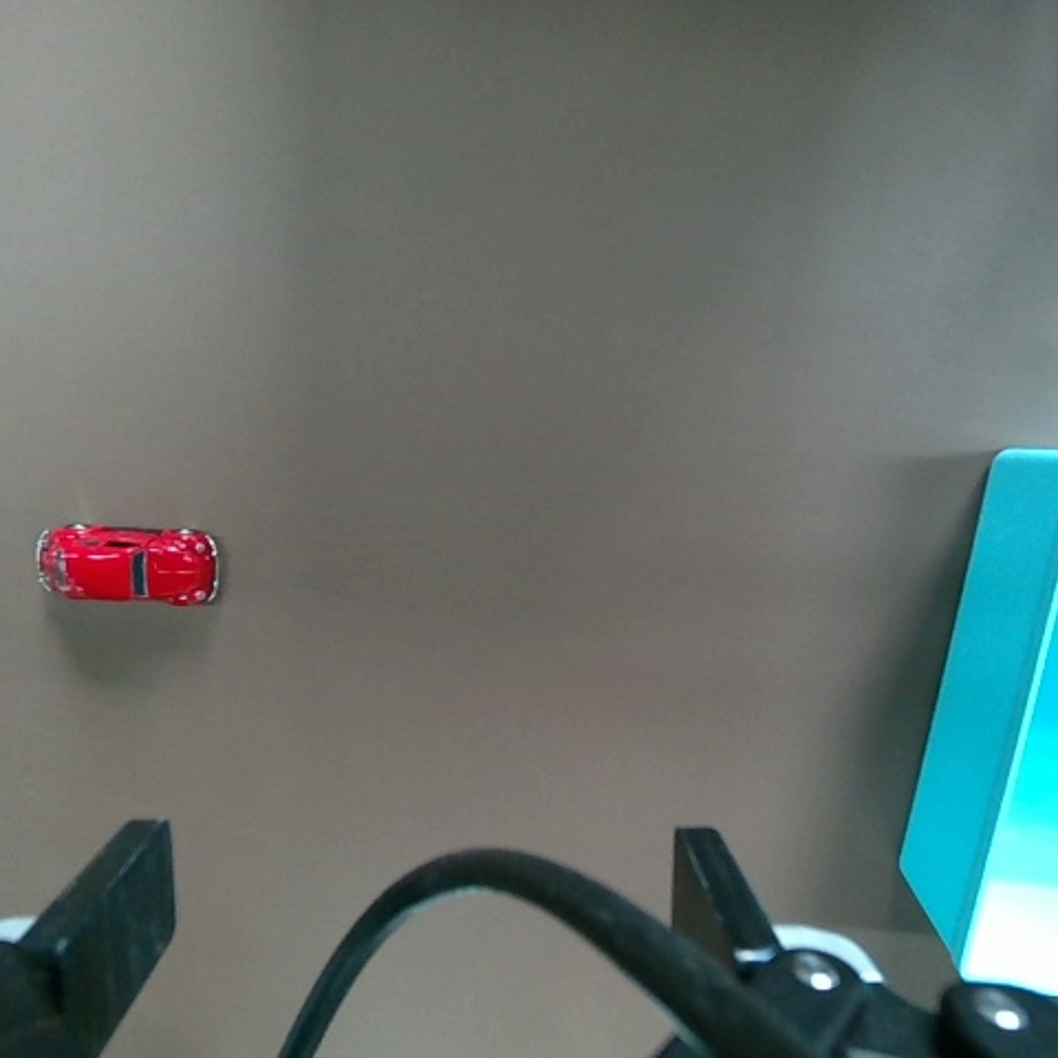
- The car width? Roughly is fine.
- roughly 4 centimetres
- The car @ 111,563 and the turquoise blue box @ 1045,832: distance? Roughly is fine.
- About 59 centimetres apart.
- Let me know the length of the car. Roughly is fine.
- 10 centimetres.
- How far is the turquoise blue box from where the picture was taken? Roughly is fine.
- I'd say 54 centimetres.
